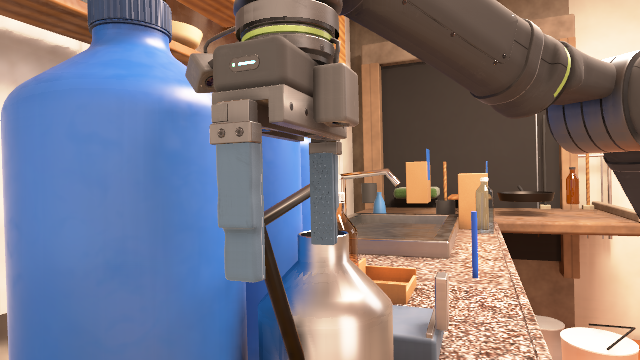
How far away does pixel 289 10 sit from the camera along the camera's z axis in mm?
236

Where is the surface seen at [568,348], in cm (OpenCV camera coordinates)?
(131.0, 88.8, 208.8)

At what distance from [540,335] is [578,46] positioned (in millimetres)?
2932

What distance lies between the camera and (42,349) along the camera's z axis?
32.7cm

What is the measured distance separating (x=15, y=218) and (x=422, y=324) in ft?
1.788

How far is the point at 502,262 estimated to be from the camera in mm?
1250

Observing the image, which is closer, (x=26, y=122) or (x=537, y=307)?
(x=26, y=122)

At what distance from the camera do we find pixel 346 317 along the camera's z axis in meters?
0.395

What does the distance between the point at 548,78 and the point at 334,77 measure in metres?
0.219

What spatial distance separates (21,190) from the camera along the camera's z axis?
13.07 inches

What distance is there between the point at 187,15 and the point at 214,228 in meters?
1.387

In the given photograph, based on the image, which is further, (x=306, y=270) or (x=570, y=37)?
(x=570, y=37)

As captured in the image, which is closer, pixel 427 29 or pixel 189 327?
pixel 427 29

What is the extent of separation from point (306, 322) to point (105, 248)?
19.5 cm

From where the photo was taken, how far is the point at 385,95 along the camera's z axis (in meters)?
3.279

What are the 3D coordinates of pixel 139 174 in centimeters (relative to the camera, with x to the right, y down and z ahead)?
(-15.2, -0.5, 33.3)

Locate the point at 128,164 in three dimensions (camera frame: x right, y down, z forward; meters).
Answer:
(-0.159, -0.013, 0.330)

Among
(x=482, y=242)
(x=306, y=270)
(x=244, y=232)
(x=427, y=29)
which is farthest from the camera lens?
(x=482, y=242)

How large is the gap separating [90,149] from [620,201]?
11.132ft

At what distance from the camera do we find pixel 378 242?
55.03 inches

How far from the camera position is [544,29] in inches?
109.36

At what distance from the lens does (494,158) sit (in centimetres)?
298.5

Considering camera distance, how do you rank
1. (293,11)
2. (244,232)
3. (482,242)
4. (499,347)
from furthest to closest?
1. (482,242)
2. (499,347)
3. (293,11)
4. (244,232)
